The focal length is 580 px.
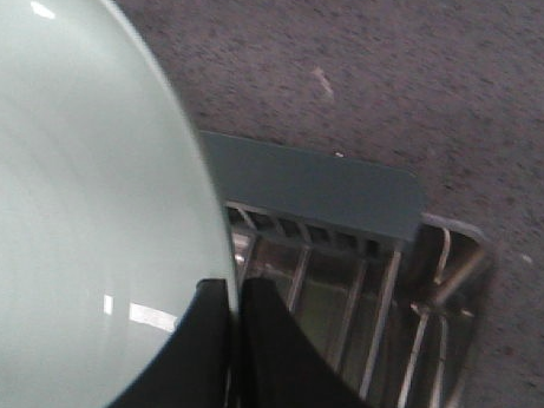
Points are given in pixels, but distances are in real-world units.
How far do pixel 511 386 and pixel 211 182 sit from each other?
0.196m

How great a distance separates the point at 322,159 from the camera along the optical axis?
0.306 m

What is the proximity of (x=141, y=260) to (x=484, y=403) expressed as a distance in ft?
0.617

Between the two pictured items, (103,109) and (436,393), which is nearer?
(103,109)

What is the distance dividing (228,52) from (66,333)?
0.766 feet

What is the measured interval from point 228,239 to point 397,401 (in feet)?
0.563

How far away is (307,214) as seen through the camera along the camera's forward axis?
11.96 inches

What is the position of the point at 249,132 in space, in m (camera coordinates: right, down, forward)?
(-0.012, -0.040, 0.325)

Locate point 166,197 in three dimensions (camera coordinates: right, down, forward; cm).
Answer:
(-2.5, -0.2, 13.5)

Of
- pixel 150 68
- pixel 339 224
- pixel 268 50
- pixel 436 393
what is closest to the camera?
pixel 150 68

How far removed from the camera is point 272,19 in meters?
0.348

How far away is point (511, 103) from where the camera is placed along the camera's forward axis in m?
0.306

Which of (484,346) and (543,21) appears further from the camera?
(543,21)

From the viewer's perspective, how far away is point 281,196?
0.308 metres

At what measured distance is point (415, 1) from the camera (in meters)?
0.335

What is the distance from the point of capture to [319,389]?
0.079 metres

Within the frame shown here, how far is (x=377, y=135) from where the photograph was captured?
1.024ft

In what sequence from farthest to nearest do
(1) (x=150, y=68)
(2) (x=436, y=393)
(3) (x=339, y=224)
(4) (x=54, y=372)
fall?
1. (3) (x=339, y=224)
2. (2) (x=436, y=393)
3. (4) (x=54, y=372)
4. (1) (x=150, y=68)

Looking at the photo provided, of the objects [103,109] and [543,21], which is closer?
[103,109]

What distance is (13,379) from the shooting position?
156 millimetres

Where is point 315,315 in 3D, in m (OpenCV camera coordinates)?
(0.022, 0.057, 0.304)

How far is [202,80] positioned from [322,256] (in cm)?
12.5

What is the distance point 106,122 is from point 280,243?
0.219m
